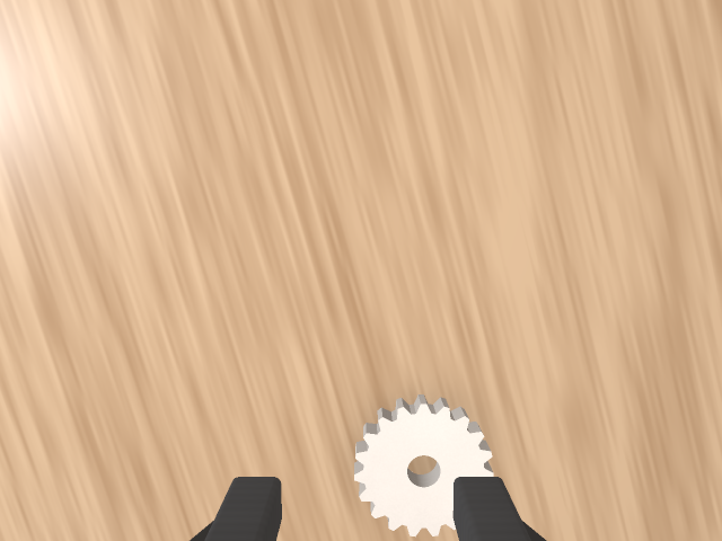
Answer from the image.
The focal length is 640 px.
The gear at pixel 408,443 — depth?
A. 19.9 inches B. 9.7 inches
B.
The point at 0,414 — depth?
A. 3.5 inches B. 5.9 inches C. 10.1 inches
C.
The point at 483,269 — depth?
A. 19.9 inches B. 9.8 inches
B.
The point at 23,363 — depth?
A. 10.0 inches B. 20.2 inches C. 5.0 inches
A.
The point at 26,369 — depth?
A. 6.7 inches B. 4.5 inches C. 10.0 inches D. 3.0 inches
C.
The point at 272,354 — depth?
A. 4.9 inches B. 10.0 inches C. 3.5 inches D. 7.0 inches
B.
